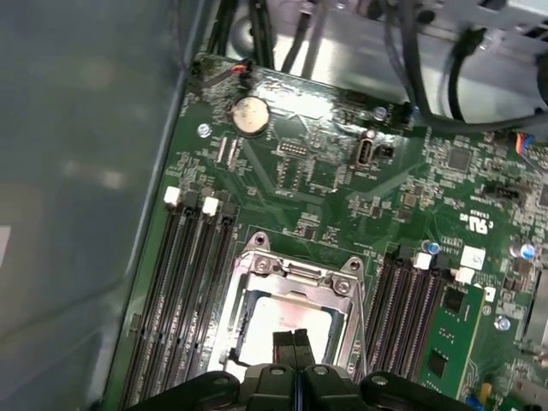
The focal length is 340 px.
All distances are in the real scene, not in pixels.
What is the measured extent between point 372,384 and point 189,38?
182 millimetres

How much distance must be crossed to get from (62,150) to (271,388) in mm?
93

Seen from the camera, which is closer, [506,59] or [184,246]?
[184,246]

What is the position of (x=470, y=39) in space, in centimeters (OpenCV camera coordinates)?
(12.1, -10.3, 20.4)

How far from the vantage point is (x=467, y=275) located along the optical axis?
17.4cm

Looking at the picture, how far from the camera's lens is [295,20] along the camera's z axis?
0.693 feet

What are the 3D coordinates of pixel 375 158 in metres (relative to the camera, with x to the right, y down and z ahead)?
(0.059, -0.029, 0.194)

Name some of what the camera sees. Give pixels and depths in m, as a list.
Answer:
- silver cpu cover (294, 276): 0.187 m
- green motherboard (307, 180): 0.194 m

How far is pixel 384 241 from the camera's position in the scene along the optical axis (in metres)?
0.194

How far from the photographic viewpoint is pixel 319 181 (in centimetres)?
19.4

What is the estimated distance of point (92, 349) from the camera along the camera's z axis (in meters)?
0.171

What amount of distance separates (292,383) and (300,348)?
0.033 metres

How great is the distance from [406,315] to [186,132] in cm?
16.2

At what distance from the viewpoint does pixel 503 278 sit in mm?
196

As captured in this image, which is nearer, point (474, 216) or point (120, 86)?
point (120, 86)

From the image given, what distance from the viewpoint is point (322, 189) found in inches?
7.64

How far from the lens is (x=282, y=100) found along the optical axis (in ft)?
0.636
